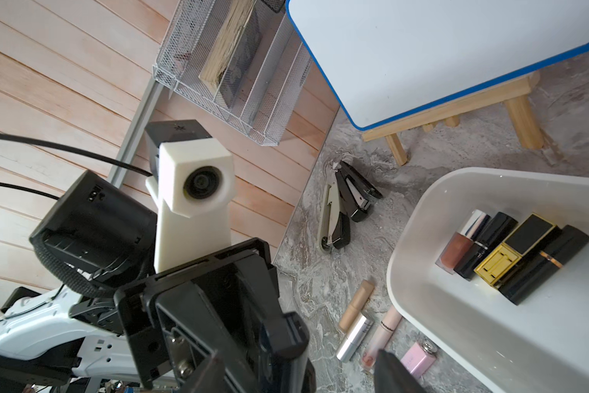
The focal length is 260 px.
(1) Relative distance to fingertips: is the black stapler near (359, 193) or the small wooden easel near (522, 116) closer?
Solution: small wooden easel
